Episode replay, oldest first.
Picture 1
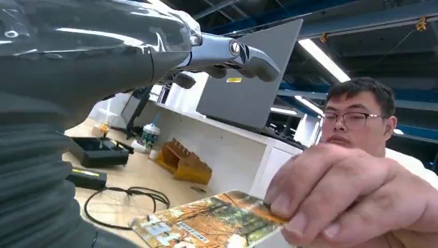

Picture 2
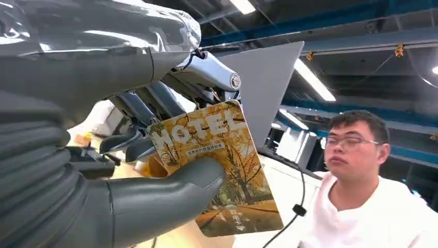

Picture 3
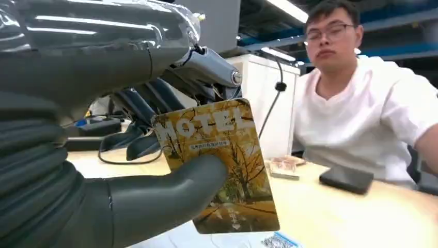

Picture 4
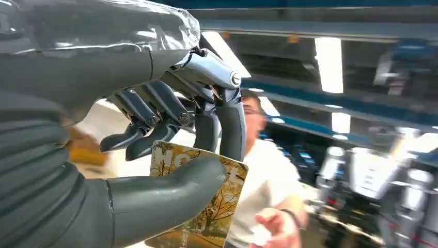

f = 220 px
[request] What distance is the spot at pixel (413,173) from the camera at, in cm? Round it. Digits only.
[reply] 170
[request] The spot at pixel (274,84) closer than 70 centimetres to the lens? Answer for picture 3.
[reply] yes
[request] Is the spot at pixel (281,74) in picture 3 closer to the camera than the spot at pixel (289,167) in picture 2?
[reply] no
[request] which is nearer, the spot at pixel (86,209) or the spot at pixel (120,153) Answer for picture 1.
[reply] spot at pixel (86,209)
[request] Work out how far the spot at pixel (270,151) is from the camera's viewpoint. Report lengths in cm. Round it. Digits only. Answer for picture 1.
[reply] 45
